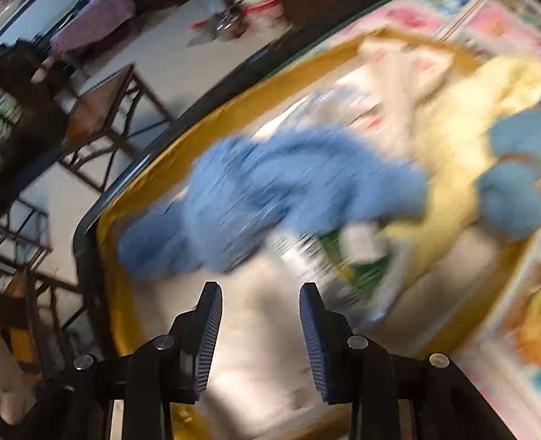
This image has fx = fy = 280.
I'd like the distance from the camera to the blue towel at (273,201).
5.4 in
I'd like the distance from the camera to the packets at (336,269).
5.2 in
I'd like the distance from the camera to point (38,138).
3.3 in
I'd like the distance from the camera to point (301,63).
7.2 in
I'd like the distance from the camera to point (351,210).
4.9 in
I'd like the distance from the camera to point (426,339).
4.7 in
